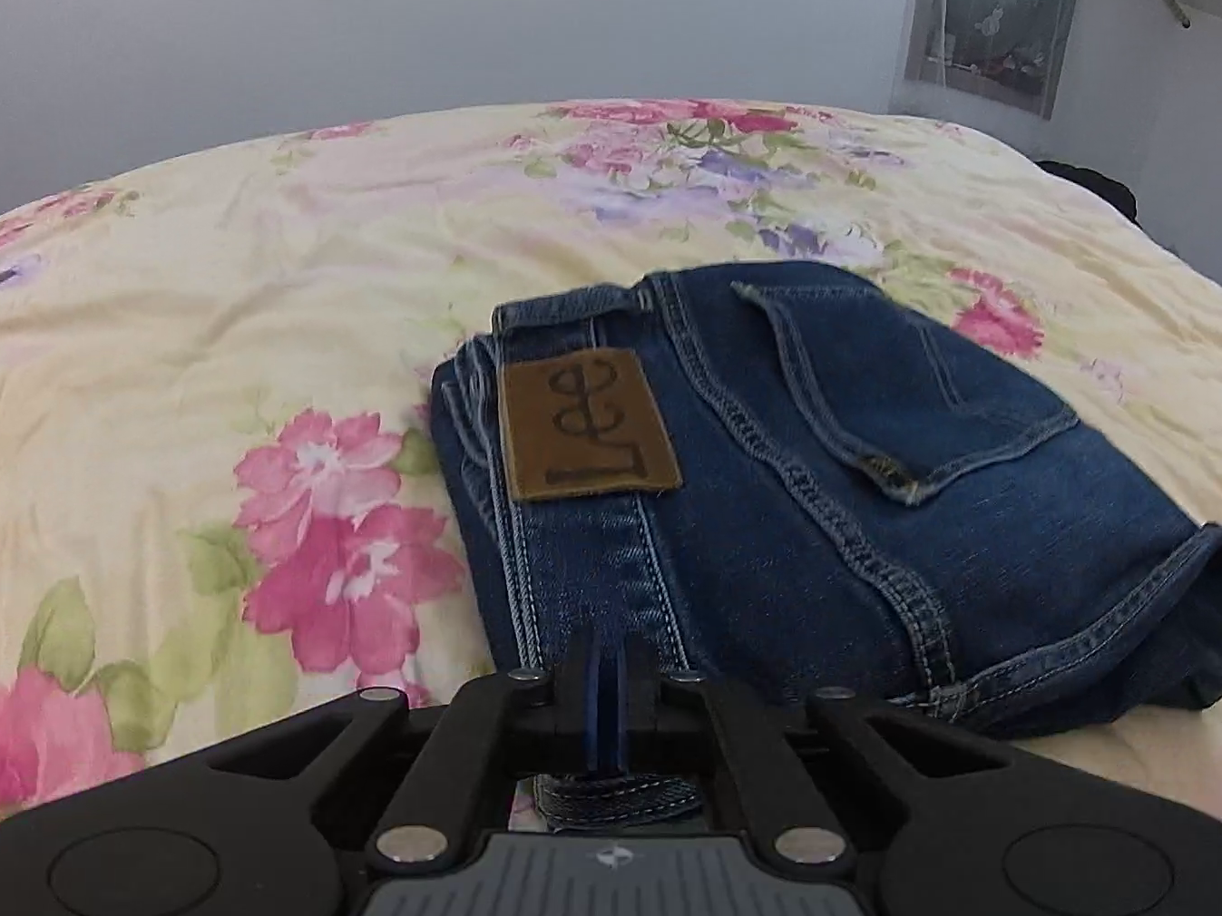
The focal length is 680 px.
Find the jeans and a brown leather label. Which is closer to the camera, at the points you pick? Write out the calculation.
Jeans: pixel (893, 517), depth ≈ 19.6 cm
Brown leather label: pixel (581, 419), depth ≈ 22.8 cm
Comparison: 19.6 < 22.8
Closer: jeans
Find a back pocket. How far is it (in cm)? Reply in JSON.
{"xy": [904, 399], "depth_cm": 25.4}
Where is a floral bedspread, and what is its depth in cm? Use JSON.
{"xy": [167, 517], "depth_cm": 22.2}
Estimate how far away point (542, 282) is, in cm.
36.8
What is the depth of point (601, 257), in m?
0.387
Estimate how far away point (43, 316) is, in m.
0.320
